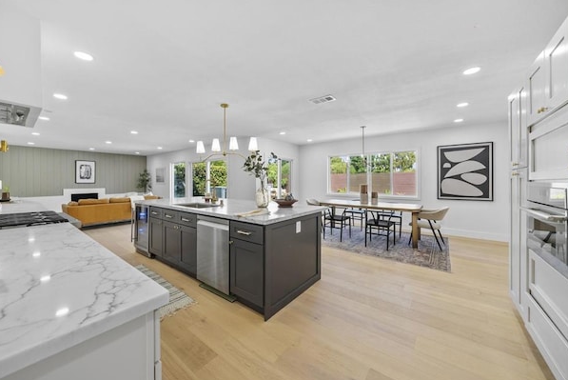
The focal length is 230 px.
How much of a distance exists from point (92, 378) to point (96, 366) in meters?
0.03

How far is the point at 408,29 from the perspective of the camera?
186 centimetres

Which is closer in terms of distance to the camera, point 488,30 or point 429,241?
point 488,30

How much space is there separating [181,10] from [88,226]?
6.71 meters

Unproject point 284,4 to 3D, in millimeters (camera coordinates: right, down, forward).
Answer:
(6, -1293, 1593)

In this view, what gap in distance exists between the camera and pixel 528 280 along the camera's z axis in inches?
70.5

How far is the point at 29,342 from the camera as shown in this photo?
0.53 metres

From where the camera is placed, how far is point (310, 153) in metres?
7.46

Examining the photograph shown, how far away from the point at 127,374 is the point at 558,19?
3.30 metres

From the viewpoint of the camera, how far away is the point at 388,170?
6099 millimetres

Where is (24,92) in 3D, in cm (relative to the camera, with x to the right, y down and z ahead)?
(-171, -64, 152)

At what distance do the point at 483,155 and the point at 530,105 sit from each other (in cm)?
391

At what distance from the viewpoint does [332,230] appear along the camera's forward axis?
5.68 m

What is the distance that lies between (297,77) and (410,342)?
9.18ft

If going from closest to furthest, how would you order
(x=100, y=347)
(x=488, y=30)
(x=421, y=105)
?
(x=100, y=347), (x=488, y=30), (x=421, y=105)

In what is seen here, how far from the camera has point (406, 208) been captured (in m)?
4.25

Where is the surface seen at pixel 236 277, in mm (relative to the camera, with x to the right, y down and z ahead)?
(-481, 881, 2369)

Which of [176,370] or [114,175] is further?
[114,175]

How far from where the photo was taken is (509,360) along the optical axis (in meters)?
1.67

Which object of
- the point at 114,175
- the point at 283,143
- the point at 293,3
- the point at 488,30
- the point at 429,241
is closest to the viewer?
the point at 293,3

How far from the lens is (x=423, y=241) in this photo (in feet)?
15.5

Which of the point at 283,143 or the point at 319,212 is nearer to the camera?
the point at 319,212

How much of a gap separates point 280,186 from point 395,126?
3662 mm
